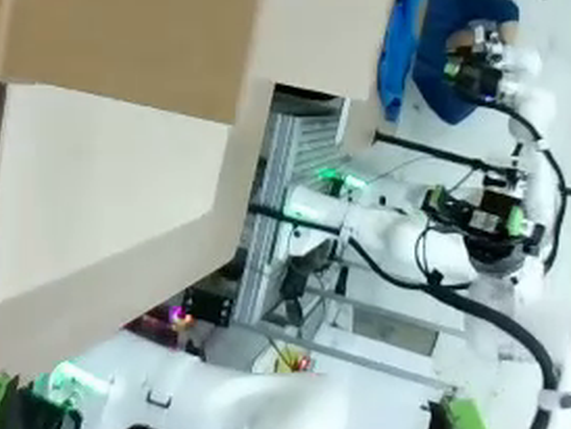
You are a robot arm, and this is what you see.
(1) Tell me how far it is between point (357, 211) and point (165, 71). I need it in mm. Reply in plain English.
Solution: The actual distance between point (357, 211) and point (165, 71) is close to 1922 mm.
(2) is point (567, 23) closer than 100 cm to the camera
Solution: nope
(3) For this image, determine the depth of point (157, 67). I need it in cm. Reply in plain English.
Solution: In this image, the depth of point (157, 67) is roughly 33.4 cm.
